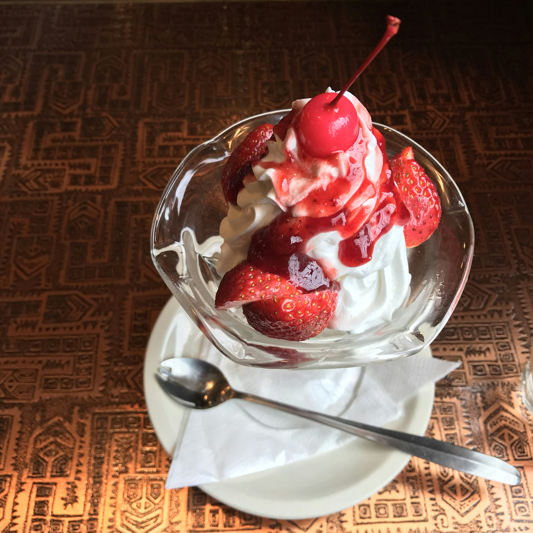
Input: Please work out how wide the glass sundae dish is. Tell me briefly.
Output: 5.1 inches
Input: Depth of the white ceramic plate from the viewer? Tell me briefly.
Output: 12.9 inches.
Input: So how long's the long-handled spoon near (x=217, y=392)? Tell me briefly.
Output: Around 6.7 inches long.
Input: Width across the clear glass bowl near (x=327, y=349), please. Tell me briefly.
Output: 5.3 inches wide.
Input: What is the true 3D distance from the glass sundae dish near (x=314, y=239) to the white paper napkin near (x=280, y=430)? Tell me briefly.
Output: About 4.2 inches.
